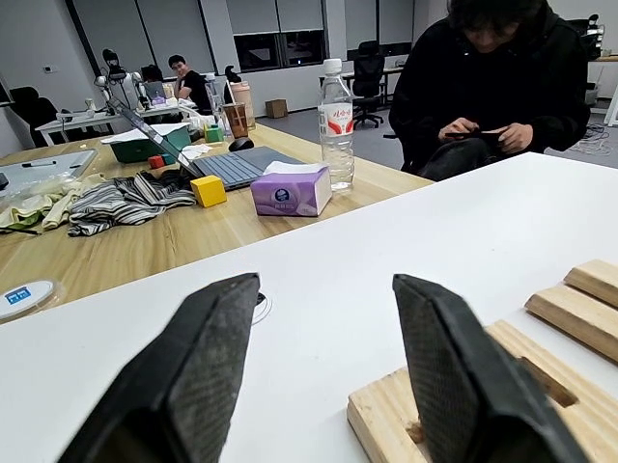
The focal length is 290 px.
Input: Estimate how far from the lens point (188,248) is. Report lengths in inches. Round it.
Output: 17 inches
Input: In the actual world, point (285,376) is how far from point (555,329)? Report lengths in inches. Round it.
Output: 9 inches
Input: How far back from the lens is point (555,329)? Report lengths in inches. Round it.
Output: 9 inches
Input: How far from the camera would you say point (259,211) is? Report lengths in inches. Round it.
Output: 20 inches
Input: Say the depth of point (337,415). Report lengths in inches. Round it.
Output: 8 inches
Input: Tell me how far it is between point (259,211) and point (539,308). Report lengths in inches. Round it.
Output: 16 inches
